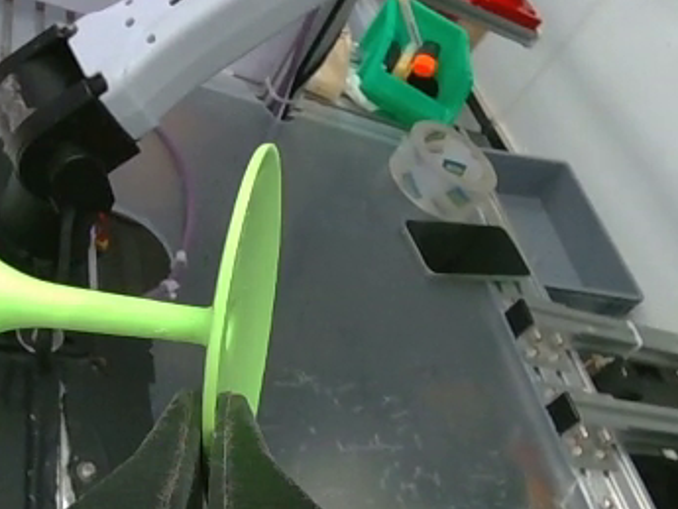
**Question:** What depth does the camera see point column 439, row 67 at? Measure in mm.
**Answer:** approximately 1013 mm

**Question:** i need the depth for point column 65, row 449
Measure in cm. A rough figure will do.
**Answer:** approximately 44 cm

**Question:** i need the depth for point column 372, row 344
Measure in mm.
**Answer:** approximately 653 mm

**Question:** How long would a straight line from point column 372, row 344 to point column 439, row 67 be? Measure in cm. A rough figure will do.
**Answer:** approximately 49 cm

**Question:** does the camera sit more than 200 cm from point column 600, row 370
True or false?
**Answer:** false

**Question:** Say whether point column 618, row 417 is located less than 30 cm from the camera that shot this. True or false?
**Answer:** false

